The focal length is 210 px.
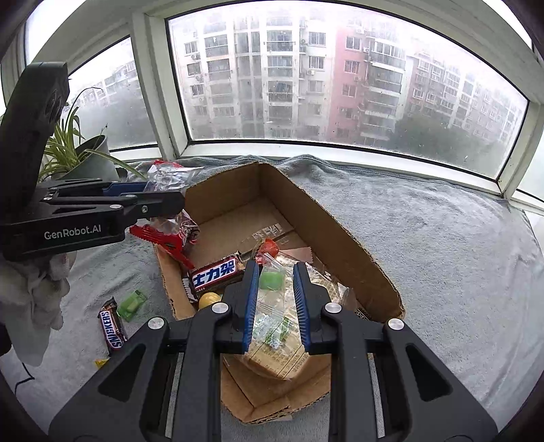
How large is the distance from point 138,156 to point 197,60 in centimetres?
26.7

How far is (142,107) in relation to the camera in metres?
0.351

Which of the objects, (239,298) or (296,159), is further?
(296,159)

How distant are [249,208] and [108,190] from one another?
0.638 feet

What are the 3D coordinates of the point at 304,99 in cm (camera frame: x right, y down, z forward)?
(5.4, -20.4, 32.8)

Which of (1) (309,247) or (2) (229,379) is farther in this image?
(1) (309,247)

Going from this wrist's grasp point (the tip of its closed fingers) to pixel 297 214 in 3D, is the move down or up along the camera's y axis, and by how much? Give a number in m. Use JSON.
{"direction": "up", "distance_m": 0.037}

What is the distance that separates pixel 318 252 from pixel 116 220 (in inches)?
8.23

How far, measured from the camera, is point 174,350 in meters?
0.060

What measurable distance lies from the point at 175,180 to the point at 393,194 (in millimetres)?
333

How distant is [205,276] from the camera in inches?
8.19

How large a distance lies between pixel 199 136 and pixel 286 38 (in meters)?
0.264

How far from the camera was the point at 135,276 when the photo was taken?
22.9cm

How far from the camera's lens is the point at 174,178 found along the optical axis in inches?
6.27

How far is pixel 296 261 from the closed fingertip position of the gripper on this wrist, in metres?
0.082

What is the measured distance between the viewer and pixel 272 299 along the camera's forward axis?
173 mm

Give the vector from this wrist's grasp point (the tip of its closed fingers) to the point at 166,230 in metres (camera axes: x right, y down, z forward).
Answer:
(-0.089, -0.024, 0.026)

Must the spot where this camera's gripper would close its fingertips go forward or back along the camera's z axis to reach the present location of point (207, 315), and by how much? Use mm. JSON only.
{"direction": "back", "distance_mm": 58}

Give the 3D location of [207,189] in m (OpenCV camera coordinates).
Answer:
(-0.085, -0.033, 0.263)

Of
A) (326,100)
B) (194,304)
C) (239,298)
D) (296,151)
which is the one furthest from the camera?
(296,151)

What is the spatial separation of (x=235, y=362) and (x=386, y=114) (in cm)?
43.9

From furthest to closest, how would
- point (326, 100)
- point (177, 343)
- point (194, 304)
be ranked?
point (326, 100), point (194, 304), point (177, 343)

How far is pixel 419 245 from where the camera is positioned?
0.817 ft

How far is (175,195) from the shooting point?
14.9cm

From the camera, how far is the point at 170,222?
15.5 cm

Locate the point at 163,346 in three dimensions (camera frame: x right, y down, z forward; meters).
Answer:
(-0.038, 0.045, 0.054)

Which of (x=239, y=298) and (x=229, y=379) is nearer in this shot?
(x=239, y=298)
